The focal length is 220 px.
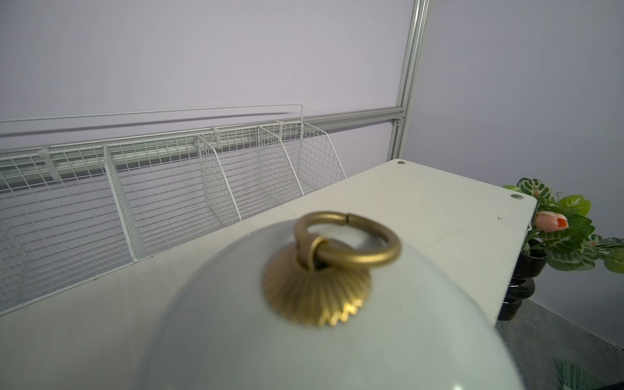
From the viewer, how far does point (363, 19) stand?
0.521 m

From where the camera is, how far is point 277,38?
40.5 centimetres

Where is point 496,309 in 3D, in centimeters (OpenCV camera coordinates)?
(11.7, 7.1, 14.1)

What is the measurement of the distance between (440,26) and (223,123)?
0.659 metres

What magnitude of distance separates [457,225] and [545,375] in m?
0.467

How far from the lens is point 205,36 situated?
0.335 meters

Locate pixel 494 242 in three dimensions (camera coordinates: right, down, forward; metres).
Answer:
(0.163, 0.043, 0.199)

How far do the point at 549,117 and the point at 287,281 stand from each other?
73.6 centimetres

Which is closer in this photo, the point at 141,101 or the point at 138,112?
the point at 138,112

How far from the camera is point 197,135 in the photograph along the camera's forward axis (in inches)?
13.53

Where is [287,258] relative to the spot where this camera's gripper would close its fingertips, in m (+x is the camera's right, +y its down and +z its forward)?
(-0.010, -0.027, -0.014)

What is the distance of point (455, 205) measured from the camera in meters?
0.254

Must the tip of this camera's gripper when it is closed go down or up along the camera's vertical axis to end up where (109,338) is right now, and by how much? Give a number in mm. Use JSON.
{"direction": "down", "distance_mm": 24}

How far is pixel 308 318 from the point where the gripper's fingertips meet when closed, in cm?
4.0

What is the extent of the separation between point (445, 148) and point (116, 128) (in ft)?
2.609

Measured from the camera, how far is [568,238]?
374 mm

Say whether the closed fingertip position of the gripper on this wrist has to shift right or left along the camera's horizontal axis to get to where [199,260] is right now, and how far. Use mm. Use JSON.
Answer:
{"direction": "left", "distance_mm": 90}

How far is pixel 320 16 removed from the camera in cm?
44.7

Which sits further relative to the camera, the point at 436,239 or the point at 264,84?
the point at 264,84

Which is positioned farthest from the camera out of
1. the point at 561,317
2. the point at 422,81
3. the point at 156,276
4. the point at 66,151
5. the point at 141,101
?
the point at 422,81

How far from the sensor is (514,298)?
48.7 cm

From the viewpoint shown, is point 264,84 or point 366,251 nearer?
point 366,251

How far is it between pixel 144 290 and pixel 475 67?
0.798 metres

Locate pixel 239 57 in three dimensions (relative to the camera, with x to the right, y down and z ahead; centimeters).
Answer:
(-13.0, -21.6, 37.4)

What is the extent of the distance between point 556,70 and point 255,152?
68.5 cm

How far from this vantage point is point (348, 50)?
1.717 feet

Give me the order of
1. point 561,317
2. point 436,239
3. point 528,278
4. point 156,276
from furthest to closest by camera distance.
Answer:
1. point 561,317
2. point 528,278
3. point 436,239
4. point 156,276
